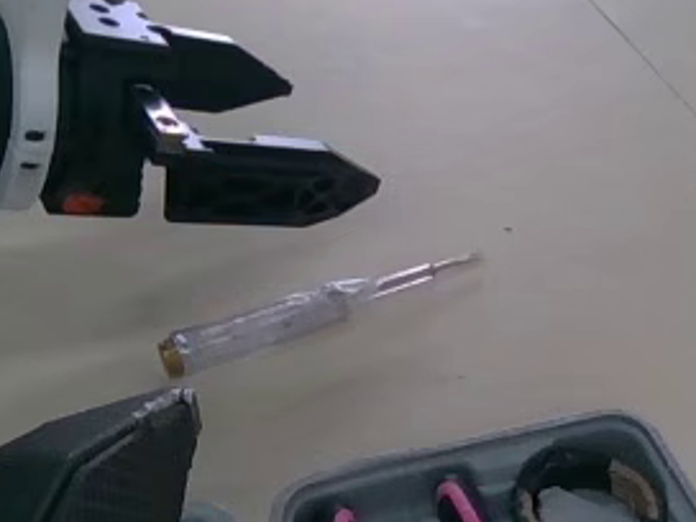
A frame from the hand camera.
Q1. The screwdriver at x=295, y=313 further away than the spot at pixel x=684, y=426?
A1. yes

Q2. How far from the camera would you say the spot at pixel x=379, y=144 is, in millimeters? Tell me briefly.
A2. The z-distance from the camera to the spot at pixel x=379, y=144 is 468 mm.

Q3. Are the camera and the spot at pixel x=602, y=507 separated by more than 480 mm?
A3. no

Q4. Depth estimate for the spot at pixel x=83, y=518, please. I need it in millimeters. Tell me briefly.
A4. The spot at pixel x=83, y=518 sits 73 mm from the camera.

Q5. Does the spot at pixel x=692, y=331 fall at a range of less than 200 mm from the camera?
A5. no

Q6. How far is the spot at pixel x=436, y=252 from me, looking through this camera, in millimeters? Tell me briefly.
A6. The z-distance from the camera to the spot at pixel x=436, y=252 is 402 mm.

